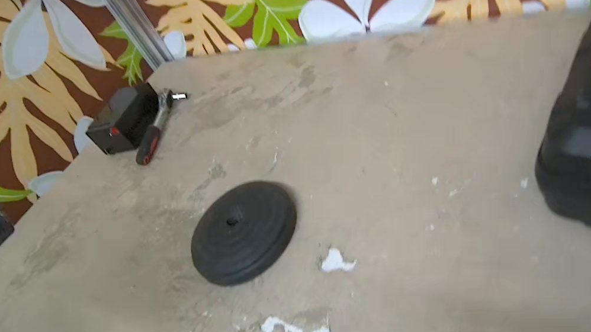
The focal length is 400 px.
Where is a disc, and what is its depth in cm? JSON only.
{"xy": [245, 228], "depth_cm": 37.7}
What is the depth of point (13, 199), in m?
0.658
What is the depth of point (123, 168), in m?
0.593
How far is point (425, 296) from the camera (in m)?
0.294
